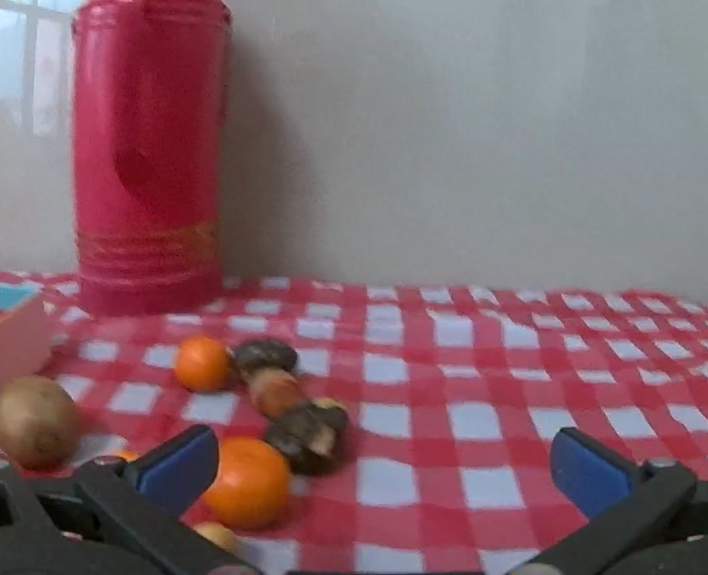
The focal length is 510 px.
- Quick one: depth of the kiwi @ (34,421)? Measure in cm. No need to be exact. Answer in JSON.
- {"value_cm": 23}
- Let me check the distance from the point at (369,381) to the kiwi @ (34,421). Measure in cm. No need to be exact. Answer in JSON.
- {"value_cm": 23}
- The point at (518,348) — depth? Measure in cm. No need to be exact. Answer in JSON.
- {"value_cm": 41}
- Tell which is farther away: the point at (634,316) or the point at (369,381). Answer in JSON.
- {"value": "point at (634,316)"}
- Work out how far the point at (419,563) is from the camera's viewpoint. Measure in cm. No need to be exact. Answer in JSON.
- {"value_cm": 21}
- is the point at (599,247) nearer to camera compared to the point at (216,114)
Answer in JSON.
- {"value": false}
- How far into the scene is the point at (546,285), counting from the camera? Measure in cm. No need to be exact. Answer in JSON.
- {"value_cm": 59}
